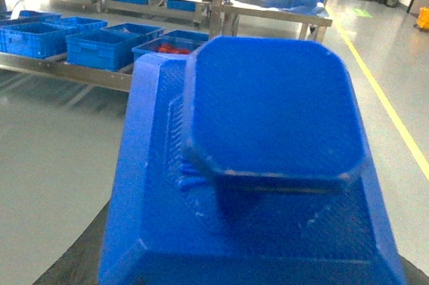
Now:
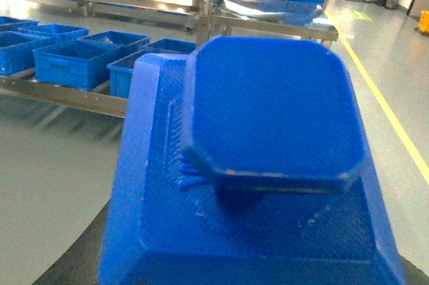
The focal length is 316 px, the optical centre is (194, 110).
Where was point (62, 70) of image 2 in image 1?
[91, 54]
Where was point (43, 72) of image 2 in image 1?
[74, 56]
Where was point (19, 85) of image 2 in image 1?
[53, 67]
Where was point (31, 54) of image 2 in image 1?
[63, 41]
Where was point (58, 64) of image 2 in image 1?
[87, 48]
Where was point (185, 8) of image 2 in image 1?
out of view
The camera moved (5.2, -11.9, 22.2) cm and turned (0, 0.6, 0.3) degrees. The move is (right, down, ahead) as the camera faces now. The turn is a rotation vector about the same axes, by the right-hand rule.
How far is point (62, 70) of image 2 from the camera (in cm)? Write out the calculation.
Match in image 1: (91, 54)
Lens distortion: small
Corrected for the turn = (91, 54) rotated by (0, -0.6, -0.3) degrees = (87, 54)
Disparity in x = 87 - 62 = 25 px
Pixels from centre = 87 - 194 = -107 px
Depth = (focal length × move right - pixels from centre × move ahead) / disparity = (316 × 5.2 - (-107) × 22.2) / 25 = (1643.2 - (-2375.4)) / 25 = 4018.6 / 25 = 160.7 cm
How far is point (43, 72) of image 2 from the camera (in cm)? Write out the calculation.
Match in image 1: (74, 56)
Lens distortion: small
Corrected for the turn = (74, 56) rotated by (0, -0.6, -0.3) degrees = (70, 56)
Disparity in x = 70 - 43 = 27 px
Pixels from centre = 70 - 194 = -124 px
Depth = (focal length × move right - pixels from centre × move ahead) / disparity = (316 × 5.2 - (-124) × 22.2) / 27 = (1643.2 - (-2752.8)) / 27 = 4396 / 27 = 162.8 cm
